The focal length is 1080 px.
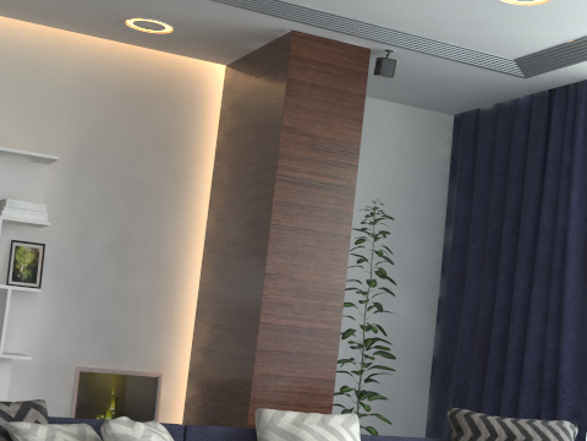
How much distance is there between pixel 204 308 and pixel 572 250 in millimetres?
2112

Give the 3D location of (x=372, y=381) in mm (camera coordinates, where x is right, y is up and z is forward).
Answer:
(453, -922, 6177)

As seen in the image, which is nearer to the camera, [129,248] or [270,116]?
[270,116]

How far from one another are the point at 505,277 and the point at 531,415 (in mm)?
850

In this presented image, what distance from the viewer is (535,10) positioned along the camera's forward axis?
4.79 meters

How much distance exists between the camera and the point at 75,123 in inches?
249

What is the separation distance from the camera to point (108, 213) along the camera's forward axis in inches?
251

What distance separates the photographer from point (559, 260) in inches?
232

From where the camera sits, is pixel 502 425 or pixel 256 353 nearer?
pixel 502 425

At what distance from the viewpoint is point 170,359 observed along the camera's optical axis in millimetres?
6475

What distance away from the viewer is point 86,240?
632 cm

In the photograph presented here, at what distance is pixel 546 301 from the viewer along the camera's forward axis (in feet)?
19.6

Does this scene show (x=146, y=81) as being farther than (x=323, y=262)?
Yes

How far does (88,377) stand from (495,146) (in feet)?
9.12

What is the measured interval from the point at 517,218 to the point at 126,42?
2497 millimetres

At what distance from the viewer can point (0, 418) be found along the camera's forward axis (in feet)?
12.7

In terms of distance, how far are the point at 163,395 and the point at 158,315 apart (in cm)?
47

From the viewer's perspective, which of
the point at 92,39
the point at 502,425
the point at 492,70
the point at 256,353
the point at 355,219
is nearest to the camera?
the point at 502,425

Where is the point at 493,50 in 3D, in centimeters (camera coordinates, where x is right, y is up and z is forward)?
(103, 88, 552)

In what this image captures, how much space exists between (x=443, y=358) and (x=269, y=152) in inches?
80.4

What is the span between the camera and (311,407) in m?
5.54

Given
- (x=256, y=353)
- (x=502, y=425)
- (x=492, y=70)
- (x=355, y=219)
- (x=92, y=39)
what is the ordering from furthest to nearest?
(x=355, y=219)
(x=92, y=39)
(x=492, y=70)
(x=256, y=353)
(x=502, y=425)

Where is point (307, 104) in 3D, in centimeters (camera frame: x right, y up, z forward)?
(8, 60, 562)
